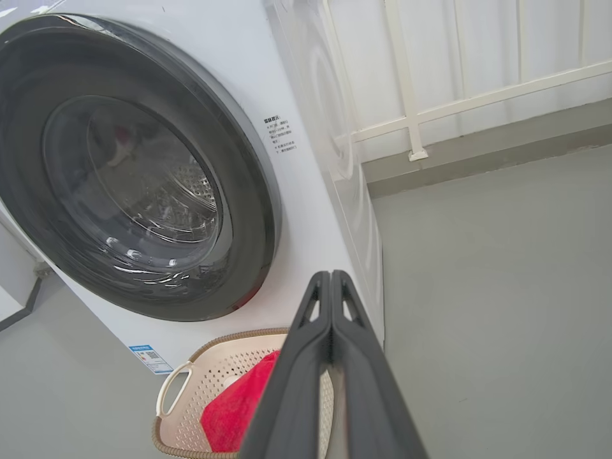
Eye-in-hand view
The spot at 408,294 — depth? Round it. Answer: About 0.73 meters from the camera.
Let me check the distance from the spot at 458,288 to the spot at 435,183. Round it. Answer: Roughly 0.58 meters in a straight line.
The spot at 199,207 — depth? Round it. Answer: 0.54 meters or so.
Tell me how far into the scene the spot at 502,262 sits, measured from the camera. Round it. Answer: Close to 0.71 meters.
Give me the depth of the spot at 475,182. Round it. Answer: Its depth is about 1.07 meters.
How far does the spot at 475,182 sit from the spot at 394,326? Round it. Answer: Somewhere around 0.69 meters.
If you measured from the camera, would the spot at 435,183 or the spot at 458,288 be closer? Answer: The spot at 458,288 sits closer.
